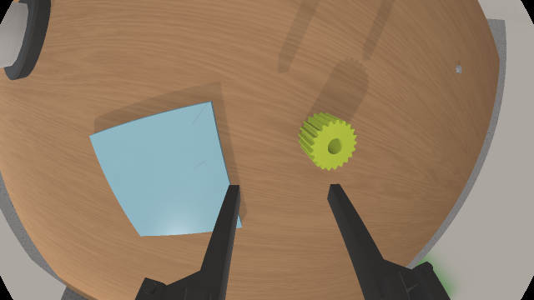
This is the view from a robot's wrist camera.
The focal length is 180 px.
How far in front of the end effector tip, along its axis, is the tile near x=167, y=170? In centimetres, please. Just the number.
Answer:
2.2
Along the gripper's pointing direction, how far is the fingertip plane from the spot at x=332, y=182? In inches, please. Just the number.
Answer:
1.9
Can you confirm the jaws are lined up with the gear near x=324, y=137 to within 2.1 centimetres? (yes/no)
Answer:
no
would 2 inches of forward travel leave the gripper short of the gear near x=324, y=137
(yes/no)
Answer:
no
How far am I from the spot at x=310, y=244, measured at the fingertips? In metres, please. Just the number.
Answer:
0.121
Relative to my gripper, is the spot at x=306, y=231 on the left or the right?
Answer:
right
